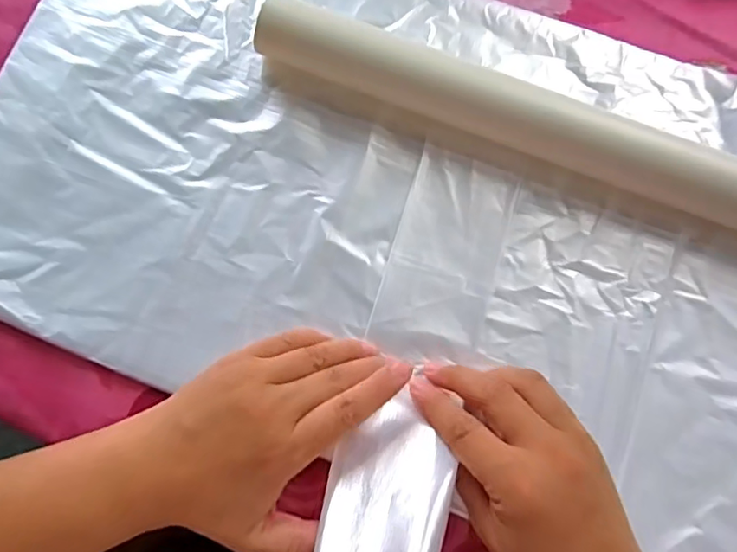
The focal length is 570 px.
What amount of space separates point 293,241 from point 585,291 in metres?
0.175

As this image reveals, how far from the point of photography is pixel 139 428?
287mm

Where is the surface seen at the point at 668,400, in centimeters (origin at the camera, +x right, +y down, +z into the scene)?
(16.6, 6.6, 33.9)

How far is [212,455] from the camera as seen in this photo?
11.10 inches

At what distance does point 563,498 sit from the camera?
0.874ft

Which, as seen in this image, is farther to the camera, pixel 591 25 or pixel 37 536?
pixel 591 25

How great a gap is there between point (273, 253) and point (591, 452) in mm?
194

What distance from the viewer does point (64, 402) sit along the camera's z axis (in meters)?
0.331

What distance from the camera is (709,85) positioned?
358 millimetres

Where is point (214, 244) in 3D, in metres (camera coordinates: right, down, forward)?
(-0.094, -0.021, 0.339)

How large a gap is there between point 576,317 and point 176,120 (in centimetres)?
27.2

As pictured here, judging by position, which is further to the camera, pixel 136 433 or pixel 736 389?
pixel 736 389

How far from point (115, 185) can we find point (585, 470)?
298 mm

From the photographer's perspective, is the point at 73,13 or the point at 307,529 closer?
the point at 307,529

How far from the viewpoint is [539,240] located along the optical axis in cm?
34.7

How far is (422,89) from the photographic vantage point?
13.59 inches

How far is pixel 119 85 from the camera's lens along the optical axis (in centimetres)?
34.8

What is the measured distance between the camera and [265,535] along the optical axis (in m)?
0.287

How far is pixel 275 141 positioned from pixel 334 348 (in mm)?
134

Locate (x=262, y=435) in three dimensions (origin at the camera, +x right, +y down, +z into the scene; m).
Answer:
(-0.051, 0.073, 0.278)

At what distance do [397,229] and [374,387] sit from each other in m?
0.099
